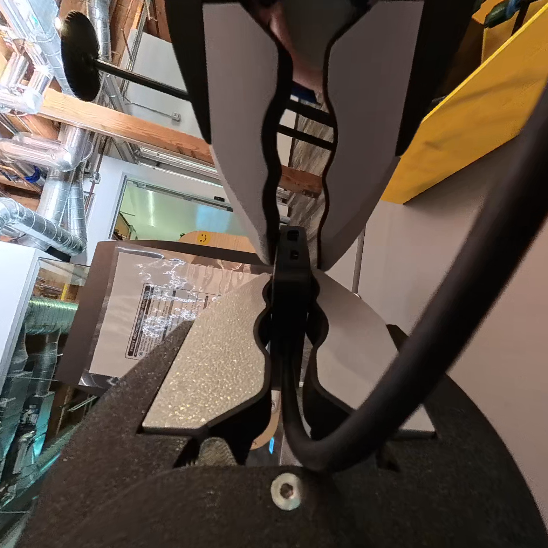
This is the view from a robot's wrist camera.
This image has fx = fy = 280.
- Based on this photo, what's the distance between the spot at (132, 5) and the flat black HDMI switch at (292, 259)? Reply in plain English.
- The distance is about 640.2 cm.
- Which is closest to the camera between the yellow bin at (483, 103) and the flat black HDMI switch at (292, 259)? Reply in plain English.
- Pretty sure it's the flat black HDMI switch.
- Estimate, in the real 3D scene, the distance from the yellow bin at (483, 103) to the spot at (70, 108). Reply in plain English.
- The distance is about 347.0 cm.
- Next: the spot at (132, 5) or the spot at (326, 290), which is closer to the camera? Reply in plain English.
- Should be the spot at (326, 290).
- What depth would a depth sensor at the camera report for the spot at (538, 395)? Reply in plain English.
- Looks like 20.4 cm.
